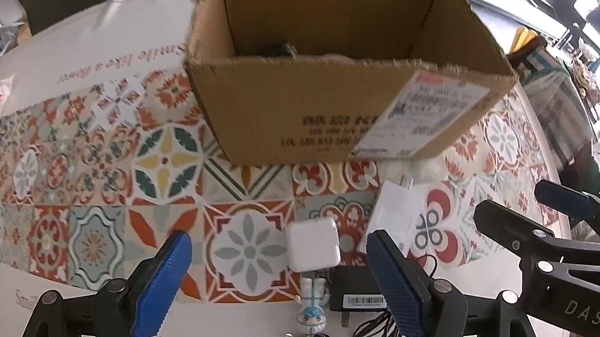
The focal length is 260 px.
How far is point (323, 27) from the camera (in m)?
0.262
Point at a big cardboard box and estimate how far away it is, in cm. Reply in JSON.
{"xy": [396, 67], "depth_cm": 12.8}
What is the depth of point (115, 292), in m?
0.067
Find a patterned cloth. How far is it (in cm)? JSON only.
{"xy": [86, 180], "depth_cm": 26.3}
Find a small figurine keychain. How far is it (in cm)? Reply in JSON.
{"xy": [311, 321], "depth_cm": 18.7}
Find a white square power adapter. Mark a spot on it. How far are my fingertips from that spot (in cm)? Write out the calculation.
Where the fingertips would meet: pixel (278, 231), depth ≈ 13.1 cm
White square power adapter: pixel (311, 240), depth ≈ 21.1 cm
Forward = object depth - fingertip depth = 21.1 - 13.1 = 8.0 cm
Right of the fingertips ≈ 2.7 cm
Down from the fingertips ≈ 2.9 cm
Distance = √(forward² + right² + down²) = √(8.0² + 2.7² + 2.9²) = 8.9 cm
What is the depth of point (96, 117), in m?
0.299
